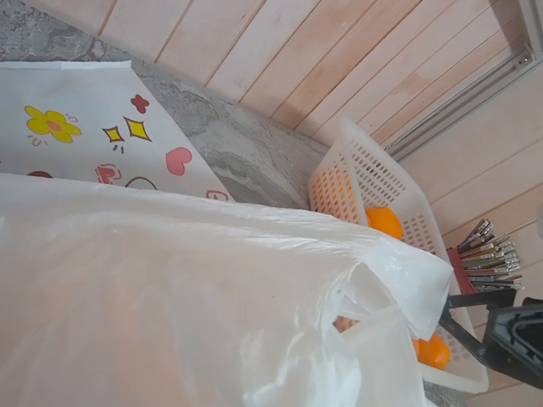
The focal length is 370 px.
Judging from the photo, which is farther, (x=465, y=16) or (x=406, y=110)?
(x=406, y=110)

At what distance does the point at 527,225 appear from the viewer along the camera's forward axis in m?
0.664

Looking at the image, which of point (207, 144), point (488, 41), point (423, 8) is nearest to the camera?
point (207, 144)

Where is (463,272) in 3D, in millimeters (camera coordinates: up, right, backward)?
(-110, 326, -599)

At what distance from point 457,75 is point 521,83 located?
0.123 m

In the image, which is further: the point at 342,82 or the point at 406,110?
the point at 406,110

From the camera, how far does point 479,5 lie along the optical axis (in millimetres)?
595

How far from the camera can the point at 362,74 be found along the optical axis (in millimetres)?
636

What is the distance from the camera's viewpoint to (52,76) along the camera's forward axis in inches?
13.76

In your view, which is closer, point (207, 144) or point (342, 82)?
point (207, 144)

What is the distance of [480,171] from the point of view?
2.400ft

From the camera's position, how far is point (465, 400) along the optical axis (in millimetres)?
675

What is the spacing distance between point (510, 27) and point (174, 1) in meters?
0.556

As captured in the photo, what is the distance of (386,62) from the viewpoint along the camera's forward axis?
2.076 feet

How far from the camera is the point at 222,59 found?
1.752ft

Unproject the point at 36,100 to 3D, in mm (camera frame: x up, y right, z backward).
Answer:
(75, -188, -325)

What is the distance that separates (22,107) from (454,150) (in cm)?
73.5

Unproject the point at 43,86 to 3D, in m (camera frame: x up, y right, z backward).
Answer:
(0.089, -0.189, -0.338)

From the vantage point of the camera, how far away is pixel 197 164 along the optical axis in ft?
1.361

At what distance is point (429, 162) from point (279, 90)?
15.39 inches

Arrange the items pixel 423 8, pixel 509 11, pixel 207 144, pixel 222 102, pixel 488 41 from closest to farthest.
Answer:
pixel 207 144
pixel 222 102
pixel 423 8
pixel 509 11
pixel 488 41

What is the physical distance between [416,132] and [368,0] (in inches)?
13.54

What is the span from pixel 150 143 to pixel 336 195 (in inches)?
9.28
